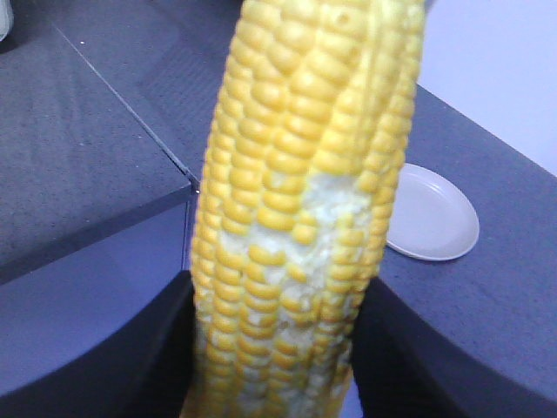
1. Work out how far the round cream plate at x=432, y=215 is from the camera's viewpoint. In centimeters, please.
67.0 centimeters from the camera.
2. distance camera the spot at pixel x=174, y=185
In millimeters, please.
About 615 millimeters from the camera.
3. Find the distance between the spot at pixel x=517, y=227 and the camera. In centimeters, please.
69.9 centimeters, roughly.
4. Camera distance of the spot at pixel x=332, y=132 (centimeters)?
It's about 8.3 centimeters away.
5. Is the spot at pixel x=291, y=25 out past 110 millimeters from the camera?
No
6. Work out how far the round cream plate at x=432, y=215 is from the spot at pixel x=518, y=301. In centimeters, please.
I get 16.4 centimeters.
